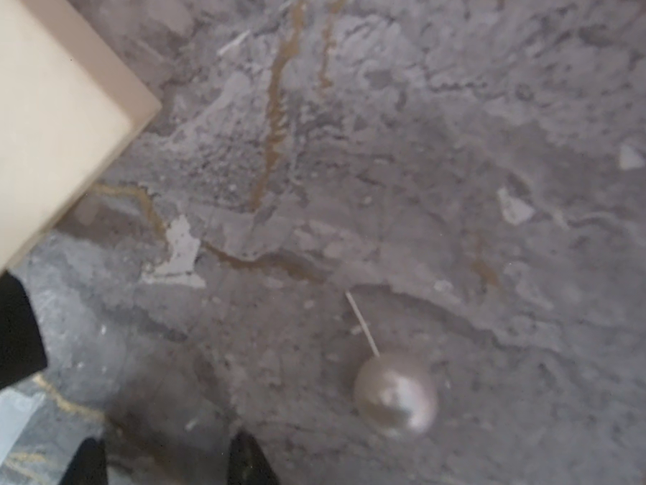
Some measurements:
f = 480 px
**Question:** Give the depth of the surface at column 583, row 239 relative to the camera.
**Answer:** About 10.5 centimeters

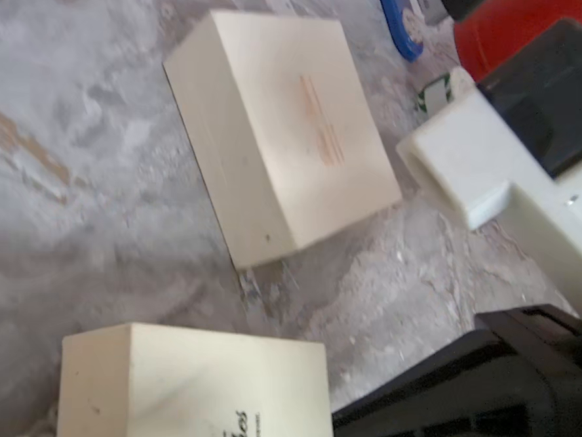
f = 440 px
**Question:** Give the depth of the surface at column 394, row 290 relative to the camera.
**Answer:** About 27.9 centimeters

